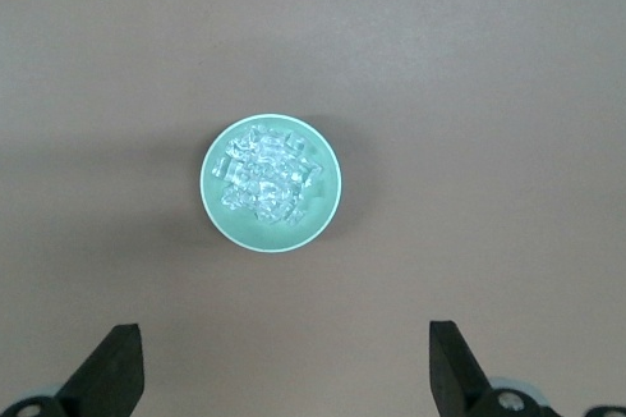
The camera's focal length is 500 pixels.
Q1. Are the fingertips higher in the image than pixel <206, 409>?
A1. yes

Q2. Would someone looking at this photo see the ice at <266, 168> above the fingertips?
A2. yes

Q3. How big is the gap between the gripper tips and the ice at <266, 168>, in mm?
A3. 335

